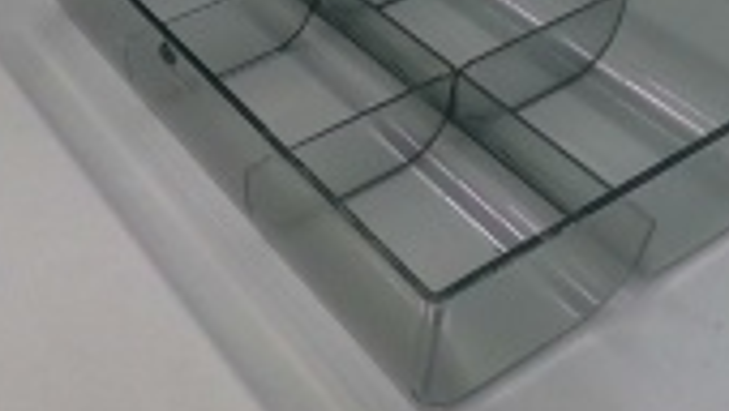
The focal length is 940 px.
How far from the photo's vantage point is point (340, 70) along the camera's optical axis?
0.27 m

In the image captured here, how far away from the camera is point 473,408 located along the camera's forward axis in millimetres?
198

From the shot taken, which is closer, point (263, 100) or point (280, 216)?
point (280, 216)

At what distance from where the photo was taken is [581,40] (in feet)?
0.85

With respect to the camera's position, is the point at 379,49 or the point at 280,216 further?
the point at 379,49

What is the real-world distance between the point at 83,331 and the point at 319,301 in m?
0.05

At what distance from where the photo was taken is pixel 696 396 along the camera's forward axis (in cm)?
20.4

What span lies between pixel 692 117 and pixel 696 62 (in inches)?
0.58

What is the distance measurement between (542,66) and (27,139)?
0.456 feet

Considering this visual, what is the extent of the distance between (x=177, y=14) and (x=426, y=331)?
157 mm

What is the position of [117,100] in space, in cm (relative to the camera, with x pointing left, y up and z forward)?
(7.0, 3.0, 25.9)

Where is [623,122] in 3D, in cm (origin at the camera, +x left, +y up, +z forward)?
(-6.7, 2.2, 26.0)

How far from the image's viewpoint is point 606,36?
264mm

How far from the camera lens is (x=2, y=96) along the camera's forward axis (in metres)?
0.26

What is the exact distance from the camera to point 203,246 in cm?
22.4

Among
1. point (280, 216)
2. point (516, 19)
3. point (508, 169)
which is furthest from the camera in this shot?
point (516, 19)

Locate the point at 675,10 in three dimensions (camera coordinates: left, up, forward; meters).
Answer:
(-0.077, 0.049, 0.252)

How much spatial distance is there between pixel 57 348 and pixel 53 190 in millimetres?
51

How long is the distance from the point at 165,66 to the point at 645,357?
125 millimetres

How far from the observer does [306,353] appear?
205mm

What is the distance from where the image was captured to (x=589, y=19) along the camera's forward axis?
25.6cm

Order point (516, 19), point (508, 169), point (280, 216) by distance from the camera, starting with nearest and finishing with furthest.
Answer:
point (280, 216) < point (508, 169) < point (516, 19)

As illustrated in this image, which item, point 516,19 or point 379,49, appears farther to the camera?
point 516,19
